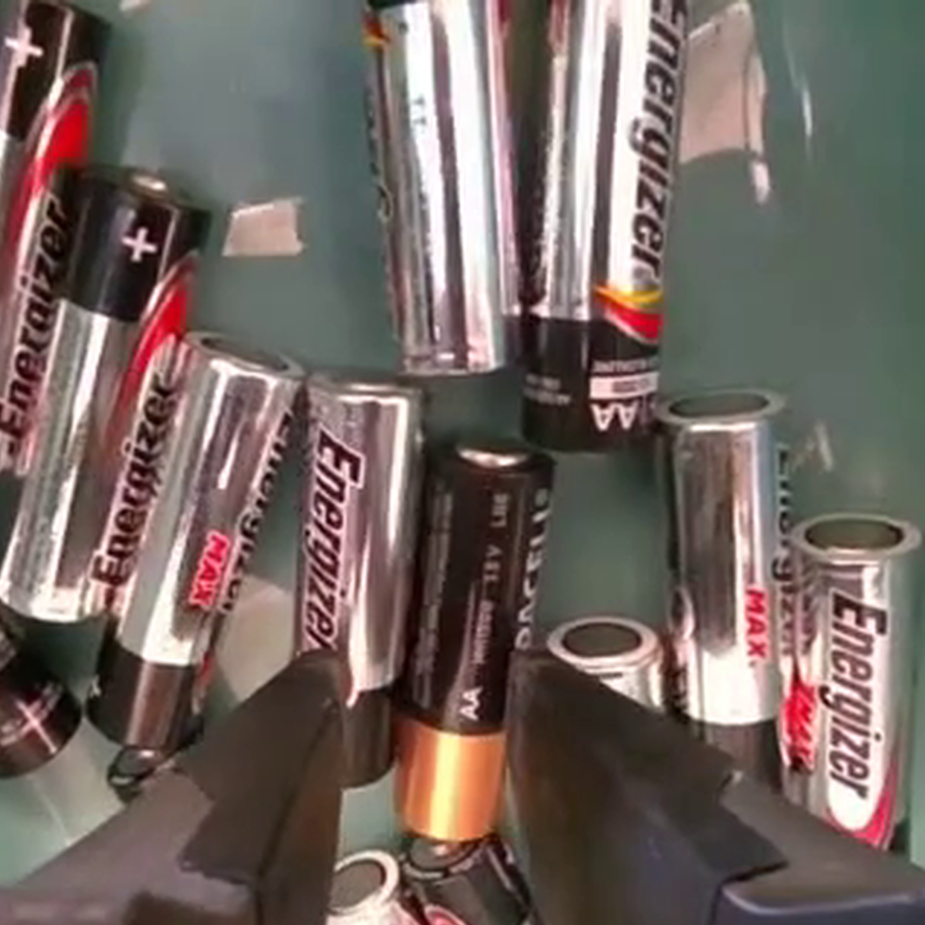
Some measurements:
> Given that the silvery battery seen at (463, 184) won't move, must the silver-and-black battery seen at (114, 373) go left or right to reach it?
Right
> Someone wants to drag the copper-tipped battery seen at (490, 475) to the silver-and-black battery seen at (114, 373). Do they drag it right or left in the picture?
Left
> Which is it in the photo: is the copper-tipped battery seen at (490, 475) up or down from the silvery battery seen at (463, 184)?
Down
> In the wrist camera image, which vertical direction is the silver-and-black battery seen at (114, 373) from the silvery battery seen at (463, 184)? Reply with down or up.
Down
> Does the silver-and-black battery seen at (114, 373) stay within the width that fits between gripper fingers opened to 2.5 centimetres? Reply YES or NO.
YES
